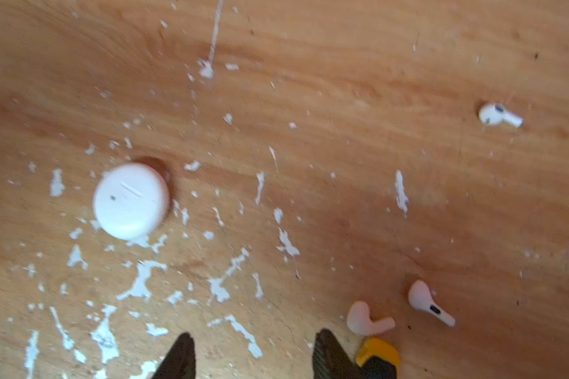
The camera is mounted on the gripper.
Question: If the round white puck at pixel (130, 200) were pushed to the left in the image, would it end up nearer the photo's centre?
a) no b) yes
Answer: a

Question: Keeping the small white earbud at pixel (495, 115) visible while masking the round white puck, from which side of the image should a card slide in: right or left?
a) left b) right
Answer: a

